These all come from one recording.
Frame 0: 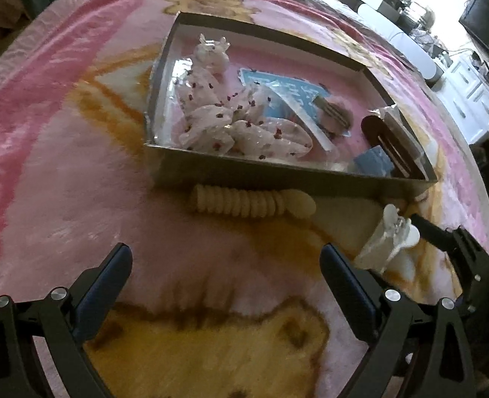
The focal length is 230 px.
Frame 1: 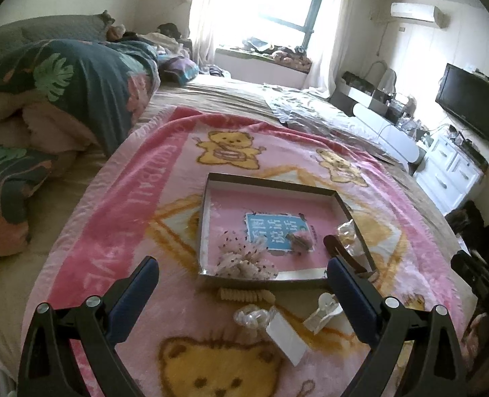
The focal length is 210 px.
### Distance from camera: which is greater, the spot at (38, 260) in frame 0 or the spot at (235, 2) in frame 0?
spot at (235, 2) in frame 0

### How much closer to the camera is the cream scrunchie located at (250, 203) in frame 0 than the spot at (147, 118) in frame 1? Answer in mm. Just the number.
494

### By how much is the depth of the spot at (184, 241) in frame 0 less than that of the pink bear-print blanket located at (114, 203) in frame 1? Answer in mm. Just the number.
206

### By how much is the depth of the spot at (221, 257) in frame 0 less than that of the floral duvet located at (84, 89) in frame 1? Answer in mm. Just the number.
132

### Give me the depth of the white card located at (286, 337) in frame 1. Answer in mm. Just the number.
200

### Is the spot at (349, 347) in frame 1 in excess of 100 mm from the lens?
yes

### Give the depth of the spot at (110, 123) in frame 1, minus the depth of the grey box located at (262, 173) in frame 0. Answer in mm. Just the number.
233

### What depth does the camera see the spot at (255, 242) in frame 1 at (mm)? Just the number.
321

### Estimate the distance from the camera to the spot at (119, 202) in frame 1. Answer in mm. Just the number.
341

